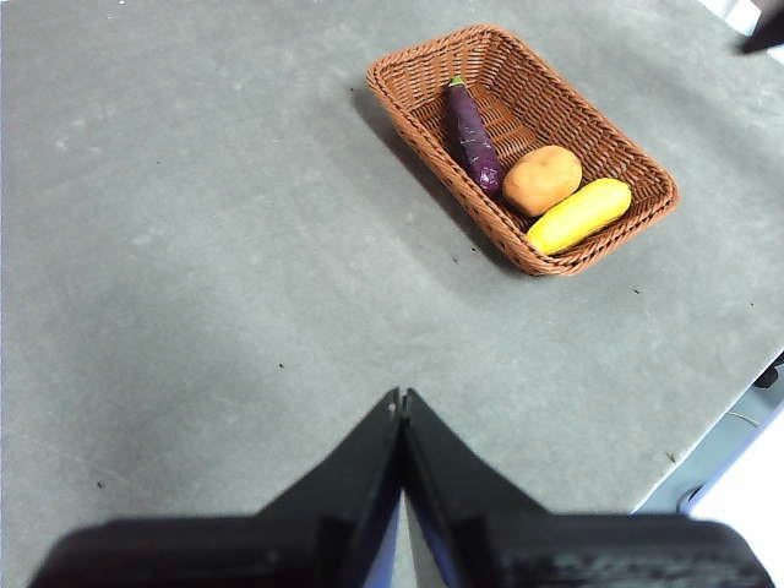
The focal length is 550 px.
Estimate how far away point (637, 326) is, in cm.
52.4
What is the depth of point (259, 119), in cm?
58.5
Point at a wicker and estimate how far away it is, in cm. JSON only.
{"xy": [532, 110], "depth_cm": 62.4}
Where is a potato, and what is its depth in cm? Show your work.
Pixel: (548, 174)
Edges: (510, 200), (576, 155)
Size in the image = √((576 - 510)² + (200 - 155)²) = 80 px
Actual size ≈ 7.6 cm
Depth = focal length · actual size / size in the image = 550 · 7.6 / 80 = 52.2 cm
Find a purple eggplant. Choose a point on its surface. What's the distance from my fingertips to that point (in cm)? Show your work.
Where the fingertips would meet: at (401, 407), depth ≈ 13.3 cm
Purple eggplant: at (478, 156), depth ≈ 53.7 cm
Forward = object depth - fingertip depth = 53.7 - 13.3 = 40.4 cm
Right of the fingertips ≈ 7.4 cm
Down from the fingertips ≈ -16.1 cm
Straight-line distance = √(forward² + right² + down²) = √(40.4² + 7.4² + (-16.1)²) = 44.1 cm
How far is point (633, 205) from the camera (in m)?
0.550
